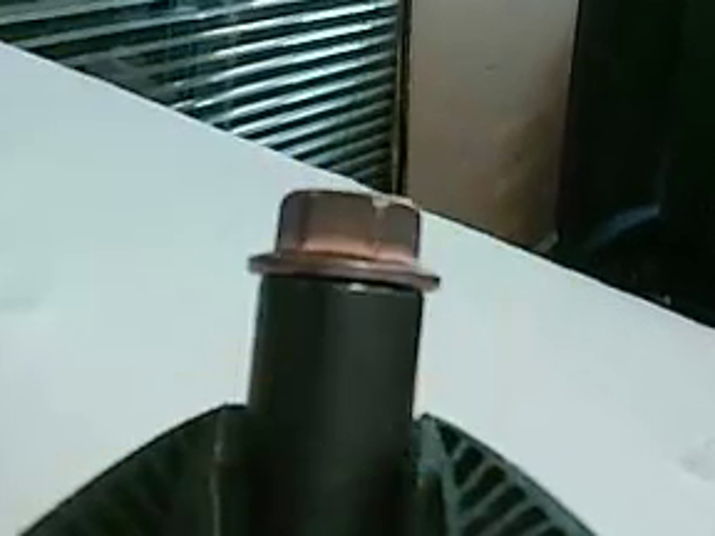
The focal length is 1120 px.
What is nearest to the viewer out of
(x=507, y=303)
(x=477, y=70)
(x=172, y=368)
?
(x=172, y=368)

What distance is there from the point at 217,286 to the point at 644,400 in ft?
0.579

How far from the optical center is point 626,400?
0.435m

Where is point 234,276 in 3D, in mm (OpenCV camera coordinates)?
(-52, 4, 469)

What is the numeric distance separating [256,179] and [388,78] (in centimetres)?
99.2

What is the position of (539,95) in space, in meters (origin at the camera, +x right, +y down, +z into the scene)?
(0.296, -0.280, 1.813)

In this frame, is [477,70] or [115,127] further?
[477,70]

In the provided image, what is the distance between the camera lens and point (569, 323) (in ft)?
1.583

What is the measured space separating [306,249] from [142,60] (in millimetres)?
1123

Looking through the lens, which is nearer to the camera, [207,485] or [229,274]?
[207,485]

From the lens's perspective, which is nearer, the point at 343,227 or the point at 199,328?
the point at 343,227

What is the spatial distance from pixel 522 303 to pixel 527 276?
1.08 inches

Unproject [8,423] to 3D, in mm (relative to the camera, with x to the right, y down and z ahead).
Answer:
(-111, 49, 357)

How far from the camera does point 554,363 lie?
45.2 centimetres

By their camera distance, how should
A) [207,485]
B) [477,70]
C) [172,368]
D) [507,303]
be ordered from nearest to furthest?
1. [207,485]
2. [172,368]
3. [507,303]
4. [477,70]

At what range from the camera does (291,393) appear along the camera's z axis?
120mm

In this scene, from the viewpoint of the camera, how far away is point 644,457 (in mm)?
403

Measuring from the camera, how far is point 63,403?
1.216 ft

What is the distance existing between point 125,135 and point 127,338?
20.2 cm

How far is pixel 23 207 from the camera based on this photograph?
0.495 m

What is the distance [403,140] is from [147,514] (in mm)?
1479

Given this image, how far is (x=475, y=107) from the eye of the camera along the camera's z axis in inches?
65.85

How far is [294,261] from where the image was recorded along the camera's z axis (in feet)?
0.394
